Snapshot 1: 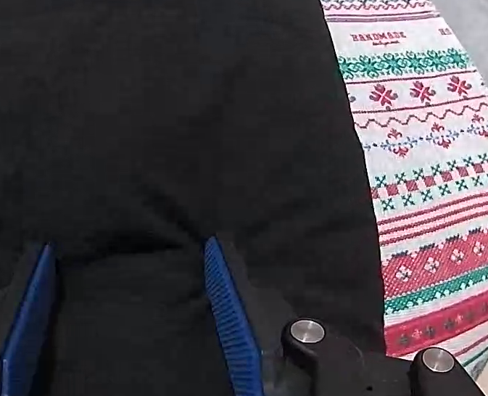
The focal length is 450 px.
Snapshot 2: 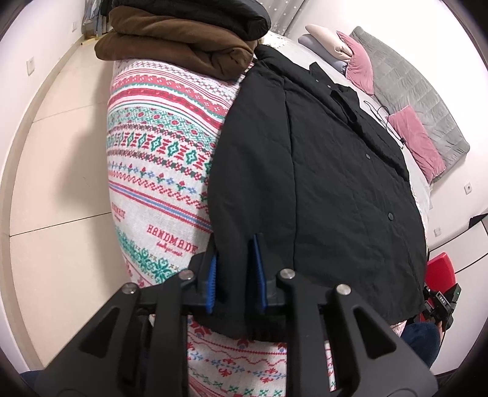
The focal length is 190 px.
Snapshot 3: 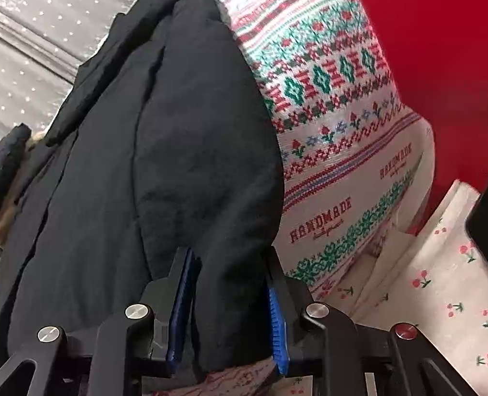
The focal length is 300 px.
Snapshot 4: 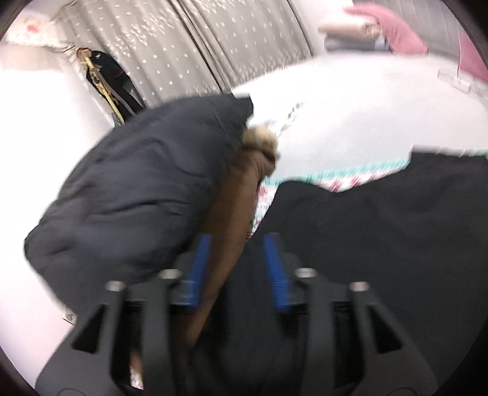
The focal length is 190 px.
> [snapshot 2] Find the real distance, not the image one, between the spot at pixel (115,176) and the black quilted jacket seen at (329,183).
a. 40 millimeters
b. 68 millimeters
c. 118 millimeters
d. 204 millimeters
d
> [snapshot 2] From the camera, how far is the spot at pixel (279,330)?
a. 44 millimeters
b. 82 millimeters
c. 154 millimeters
b
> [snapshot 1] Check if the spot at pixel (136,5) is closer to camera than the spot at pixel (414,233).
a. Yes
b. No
a
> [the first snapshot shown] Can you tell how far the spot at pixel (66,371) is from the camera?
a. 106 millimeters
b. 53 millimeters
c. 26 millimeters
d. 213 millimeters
a
